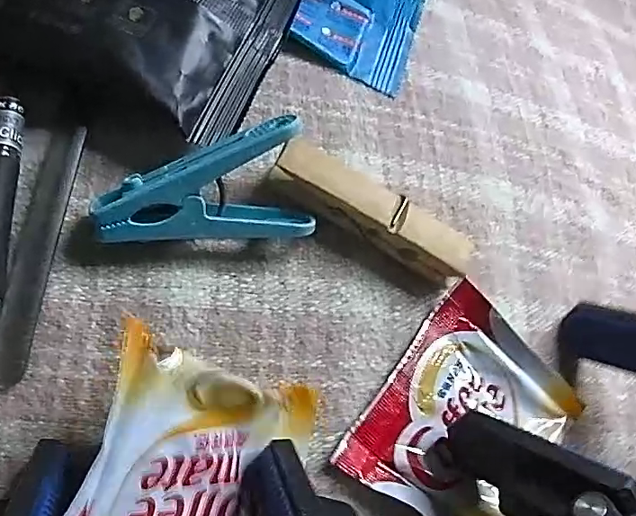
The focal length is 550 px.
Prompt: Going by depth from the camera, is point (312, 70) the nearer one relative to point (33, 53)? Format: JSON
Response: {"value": false}

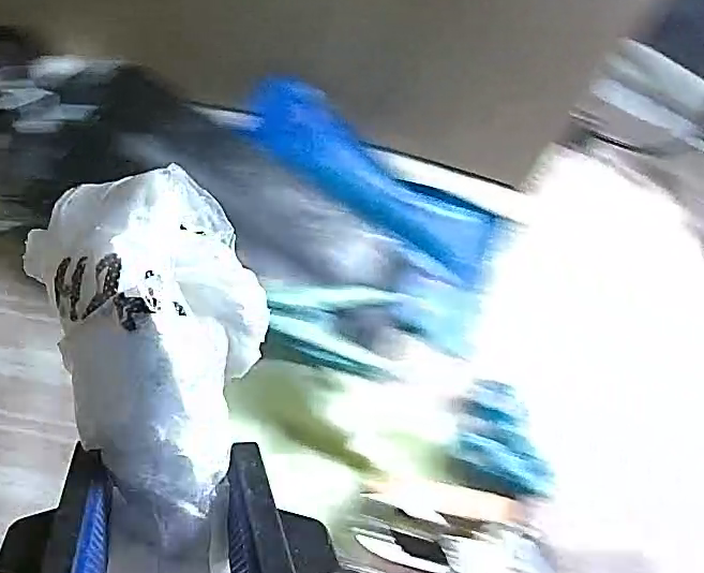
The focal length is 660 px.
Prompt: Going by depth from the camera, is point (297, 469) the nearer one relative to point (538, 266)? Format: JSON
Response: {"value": true}

